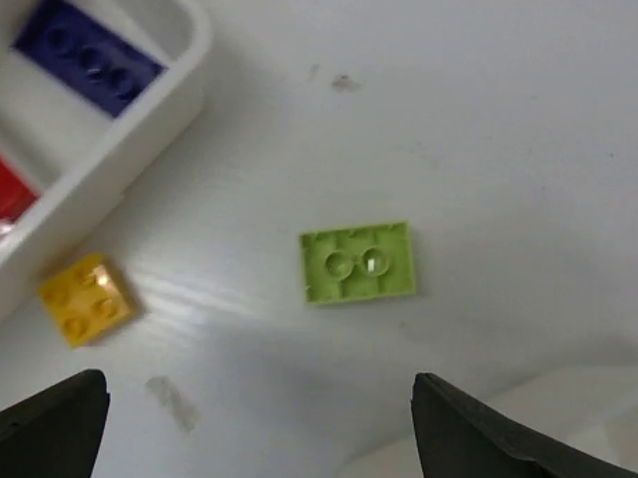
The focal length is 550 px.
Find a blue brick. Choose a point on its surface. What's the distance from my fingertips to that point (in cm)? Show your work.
Where the fingertips would meet: pixel (256, 384), depth ≈ 14.9 cm
Blue brick: pixel (79, 51), depth ≈ 22.9 cm
Ahead = object depth - fingertip depth = 22.9 - 14.9 = 8.0 cm
Right of the fingertips ≈ -7.9 cm
Down from the fingertips ≈ -13.1 cm
Distance = √(ahead² + right² + down²) = √(8.0² + (-7.9)² + (-13.1)²) = 17.3 cm
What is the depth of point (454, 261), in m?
0.244
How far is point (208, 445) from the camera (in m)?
0.249
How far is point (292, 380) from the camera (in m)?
0.247
